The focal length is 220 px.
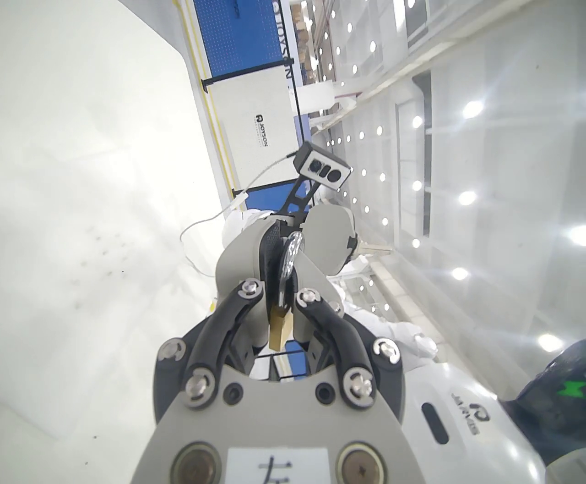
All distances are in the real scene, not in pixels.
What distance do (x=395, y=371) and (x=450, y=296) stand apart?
5984mm

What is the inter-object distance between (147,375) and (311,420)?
0.340 meters

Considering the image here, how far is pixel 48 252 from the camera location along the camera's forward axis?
0.186 meters

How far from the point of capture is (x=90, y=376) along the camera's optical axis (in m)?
0.210

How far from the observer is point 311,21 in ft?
17.209

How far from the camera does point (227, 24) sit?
2.295 metres

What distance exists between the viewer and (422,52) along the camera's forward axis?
3504 mm

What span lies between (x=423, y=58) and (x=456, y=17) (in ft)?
2.651

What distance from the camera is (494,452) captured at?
0.300 metres

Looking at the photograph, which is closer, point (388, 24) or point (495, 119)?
point (495, 119)

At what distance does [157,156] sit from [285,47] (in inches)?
115.02

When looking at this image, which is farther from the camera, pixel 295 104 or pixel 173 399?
pixel 295 104

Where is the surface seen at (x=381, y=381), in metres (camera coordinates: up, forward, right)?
(-0.044, 0.067, 0.030)

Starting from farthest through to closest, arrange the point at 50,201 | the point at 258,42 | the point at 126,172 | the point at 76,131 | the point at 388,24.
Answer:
the point at 388,24
the point at 258,42
the point at 126,172
the point at 76,131
the point at 50,201

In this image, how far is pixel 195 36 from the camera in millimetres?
2349

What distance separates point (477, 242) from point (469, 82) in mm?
2759

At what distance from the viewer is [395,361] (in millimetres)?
72

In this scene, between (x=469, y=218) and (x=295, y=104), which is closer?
(x=295, y=104)

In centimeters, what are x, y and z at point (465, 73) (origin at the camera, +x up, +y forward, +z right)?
(281.7, 333.3, 301.5)

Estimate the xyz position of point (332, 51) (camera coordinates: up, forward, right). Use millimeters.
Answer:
(5075, 5577, 1270)

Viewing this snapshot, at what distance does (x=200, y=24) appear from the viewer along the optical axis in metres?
2.292

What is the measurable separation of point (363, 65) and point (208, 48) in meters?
4.084

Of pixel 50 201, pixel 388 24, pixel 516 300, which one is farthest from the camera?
pixel 388 24
